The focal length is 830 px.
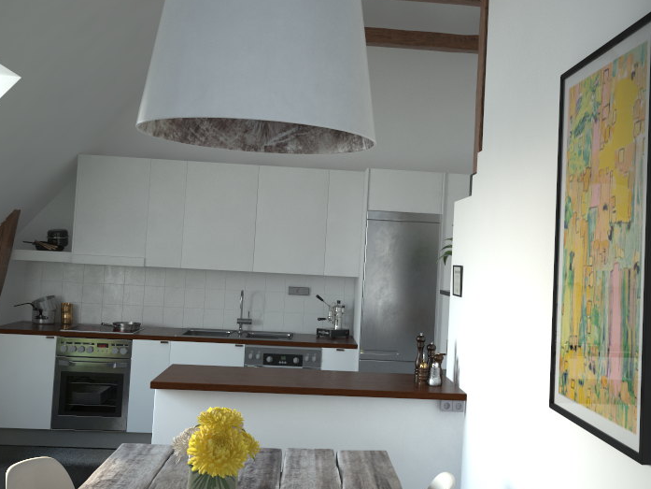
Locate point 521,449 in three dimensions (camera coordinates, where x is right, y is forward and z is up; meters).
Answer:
(0.79, 3.32, -0.82)

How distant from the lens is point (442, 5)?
7587 mm

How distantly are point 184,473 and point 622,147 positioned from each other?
6.42 ft

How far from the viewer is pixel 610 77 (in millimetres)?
2421

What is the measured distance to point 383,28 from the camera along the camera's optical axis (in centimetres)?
713

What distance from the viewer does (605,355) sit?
93.5 inches

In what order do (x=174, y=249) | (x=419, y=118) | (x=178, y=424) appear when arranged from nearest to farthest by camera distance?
(x=178, y=424)
(x=174, y=249)
(x=419, y=118)

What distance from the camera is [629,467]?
223 cm

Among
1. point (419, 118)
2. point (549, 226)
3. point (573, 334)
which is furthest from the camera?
point (419, 118)

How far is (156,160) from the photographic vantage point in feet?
23.1

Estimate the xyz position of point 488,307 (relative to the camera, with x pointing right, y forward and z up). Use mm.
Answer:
(802, 4055, -309)

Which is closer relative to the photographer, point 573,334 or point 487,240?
point 573,334

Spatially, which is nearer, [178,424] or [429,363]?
[178,424]

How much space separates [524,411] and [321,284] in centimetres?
431

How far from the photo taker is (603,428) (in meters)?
2.37

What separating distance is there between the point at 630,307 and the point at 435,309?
15.0 feet

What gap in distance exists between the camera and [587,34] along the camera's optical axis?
2.74 metres

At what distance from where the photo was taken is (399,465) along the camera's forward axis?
4.50 meters

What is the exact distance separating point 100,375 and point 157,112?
492cm

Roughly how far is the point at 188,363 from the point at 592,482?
4654 mm

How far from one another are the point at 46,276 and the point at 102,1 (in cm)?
317

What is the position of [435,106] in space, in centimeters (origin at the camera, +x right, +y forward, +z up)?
(102, 758, 128)

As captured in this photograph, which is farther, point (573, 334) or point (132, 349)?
point (132, 349)
